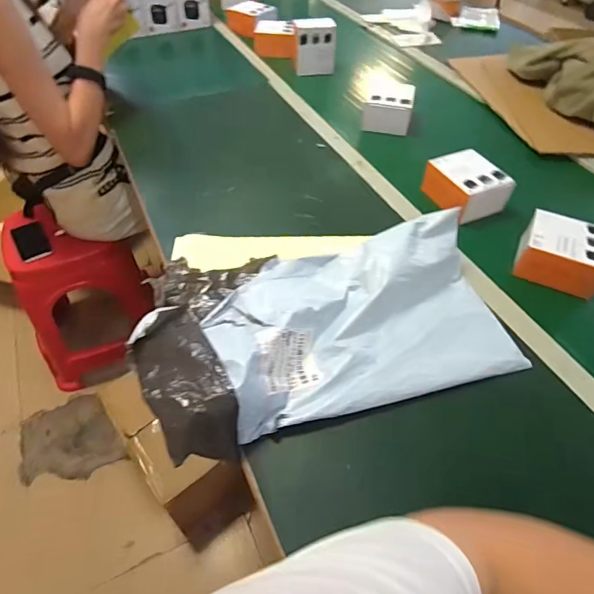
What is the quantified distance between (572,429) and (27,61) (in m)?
0.96

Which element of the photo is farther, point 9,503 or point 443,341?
point 9,503

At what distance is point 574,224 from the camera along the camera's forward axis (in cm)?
63.4

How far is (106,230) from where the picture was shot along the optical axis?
103.3cm

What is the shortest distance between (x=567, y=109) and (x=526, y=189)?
0.18 meters

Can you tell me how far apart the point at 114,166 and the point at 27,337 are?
2.349 feet

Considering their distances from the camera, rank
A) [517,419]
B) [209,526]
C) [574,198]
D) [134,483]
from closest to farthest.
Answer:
[517,419]
[574,198]
[209,526]
[134,483]

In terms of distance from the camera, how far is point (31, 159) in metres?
0.89

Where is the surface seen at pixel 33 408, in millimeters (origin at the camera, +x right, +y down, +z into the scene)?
(-761, 323, 1238)

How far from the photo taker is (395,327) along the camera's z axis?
554mm

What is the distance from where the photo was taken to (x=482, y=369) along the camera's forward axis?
527 mm

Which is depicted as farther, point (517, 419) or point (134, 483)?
point (134, 483)

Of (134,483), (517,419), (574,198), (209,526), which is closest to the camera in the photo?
(517,419)

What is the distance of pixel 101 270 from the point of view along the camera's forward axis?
1162mm

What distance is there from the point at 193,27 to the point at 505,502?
53.94 inches

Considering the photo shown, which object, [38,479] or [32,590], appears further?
[38,479]

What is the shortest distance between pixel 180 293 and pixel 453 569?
0.46 metres

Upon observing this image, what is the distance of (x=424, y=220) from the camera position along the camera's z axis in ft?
1.98

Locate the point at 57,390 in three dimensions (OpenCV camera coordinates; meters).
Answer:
(-0.711, 0.277, 1.274)

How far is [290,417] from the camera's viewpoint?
475 millimetres

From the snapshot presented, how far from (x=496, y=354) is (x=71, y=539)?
1.04 meters

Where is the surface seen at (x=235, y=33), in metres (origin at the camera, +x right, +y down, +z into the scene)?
(-0.176, -0.747, 1.215)

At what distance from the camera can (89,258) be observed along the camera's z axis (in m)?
1.12
